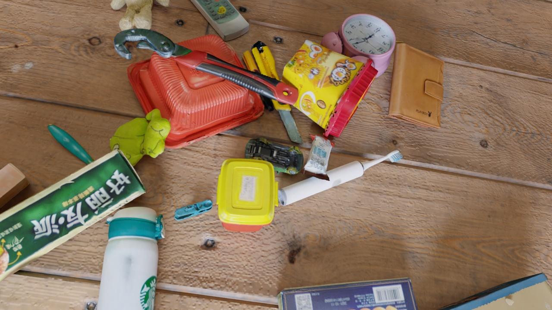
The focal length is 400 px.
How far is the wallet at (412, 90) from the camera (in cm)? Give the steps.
Edges: (422, 50), (414, 124)
Real size across the line of sight ~ 12.9 cm
Apparent size = sqrt((422 - 414)**2 + (124 - 50)**2) = 74 px
Distance from the camera = focal length * real size / apparent size = 400 * 12.9 / 74 = 69.7 cm
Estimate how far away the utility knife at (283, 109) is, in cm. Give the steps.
Edges: (257, 41), (298, 144)
Real size across the line of sight ~ 18.9 cm
Apparent size = sqrt((298 - 257)**2 + (144 - 41)**2) = 111 px
Distance from the camera = focal length * real size / apparent size = 400 * 18.9 / 111 = 68.1 cm
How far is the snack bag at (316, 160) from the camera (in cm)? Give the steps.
Edges: (324, 137), (315, 177)
Real size across the line of sight ~ 6.3 cm
Apparent size = sqrt((324 - 315)**2 + (177 - 137)**2) = 41 px
Distance from the camera = focal length * real size / apparent size = 400 * 6.3 / 41 = 61.5 cm
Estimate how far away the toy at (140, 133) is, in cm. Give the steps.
Edges: (111, 149), (168, 120)
Real size across the line of sight ~ 9.3 cm
Apparent size = sqrt((168 - 111)**2 + (149 - 120)**2) = 64 px
Distance from the camera = focal length * real size / apparent size = 400 * 9.3 / 64 = 58.1 cm
